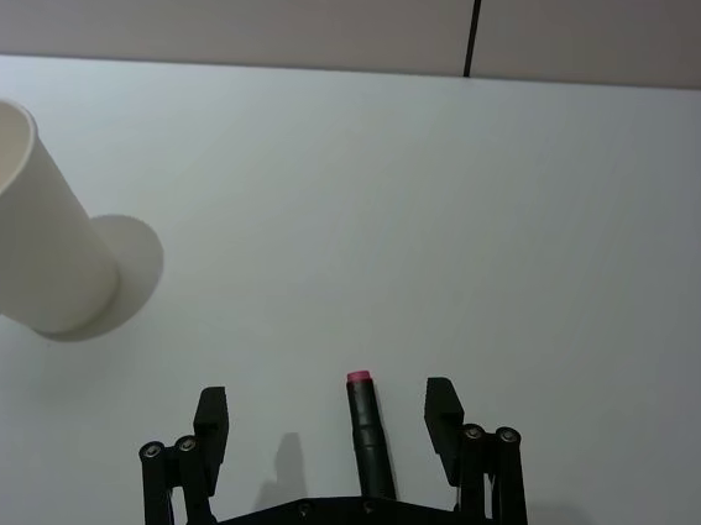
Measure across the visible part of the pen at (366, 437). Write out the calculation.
Real span ~ 1.6 cm
Opposite edges: (353, 440), (384, 434)
Span in the image = sqrt((384 - 353)**2 + (440 - 434)**2) = 32 px
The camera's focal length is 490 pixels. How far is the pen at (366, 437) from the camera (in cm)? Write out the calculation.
Depth = focal length * real span / span in the image = 490 * 1.6 / 32 = 24.5 cm
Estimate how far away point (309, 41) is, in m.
0.403
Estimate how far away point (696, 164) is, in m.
0.327
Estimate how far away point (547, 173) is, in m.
0.336
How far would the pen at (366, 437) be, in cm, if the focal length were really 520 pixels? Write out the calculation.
Depth = focal length * real span / span in the image = 520 * 1.6 / 32 = 26.0 cm
